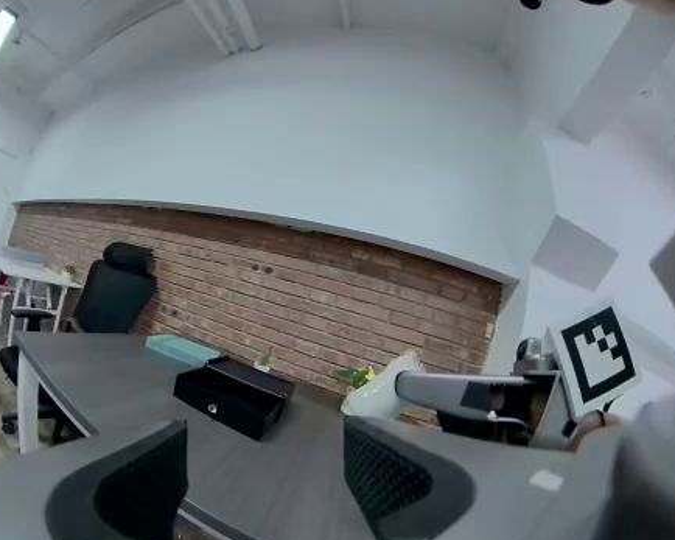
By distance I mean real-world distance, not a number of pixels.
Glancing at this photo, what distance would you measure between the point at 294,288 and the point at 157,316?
2.697 feet

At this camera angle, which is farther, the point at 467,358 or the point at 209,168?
the point at 209,168

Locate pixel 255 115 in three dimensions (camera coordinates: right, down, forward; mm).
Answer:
(-417, -910, 1213)

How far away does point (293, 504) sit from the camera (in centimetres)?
24.0

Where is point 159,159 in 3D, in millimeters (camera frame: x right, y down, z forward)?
(-1077, -767, 1183)

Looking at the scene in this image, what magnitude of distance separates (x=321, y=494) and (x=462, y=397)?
1.093 feet

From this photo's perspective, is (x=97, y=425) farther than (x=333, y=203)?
No

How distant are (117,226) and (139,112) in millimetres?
1038

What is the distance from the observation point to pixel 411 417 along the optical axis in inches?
35.85

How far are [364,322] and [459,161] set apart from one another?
2.902 feet

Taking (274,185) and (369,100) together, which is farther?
(369,100)

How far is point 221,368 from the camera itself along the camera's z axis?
1.834 ft

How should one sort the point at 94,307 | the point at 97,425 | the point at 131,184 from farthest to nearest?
1. the point at 131,184
2. the point at 94,307
3. the point at 97,425

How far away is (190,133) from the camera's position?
1219 millimetres

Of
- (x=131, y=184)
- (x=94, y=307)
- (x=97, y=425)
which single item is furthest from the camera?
(x=131, y=184)

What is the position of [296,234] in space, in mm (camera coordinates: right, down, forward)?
(-197, -179, 1153)

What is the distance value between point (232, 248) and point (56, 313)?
152.1 centimetres

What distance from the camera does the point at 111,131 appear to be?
53.41 inches

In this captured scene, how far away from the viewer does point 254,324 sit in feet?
3.399

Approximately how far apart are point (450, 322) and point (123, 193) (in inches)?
80.34

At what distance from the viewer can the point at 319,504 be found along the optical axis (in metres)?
0.259

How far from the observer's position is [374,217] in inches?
40.03

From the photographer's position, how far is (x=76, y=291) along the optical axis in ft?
3.601
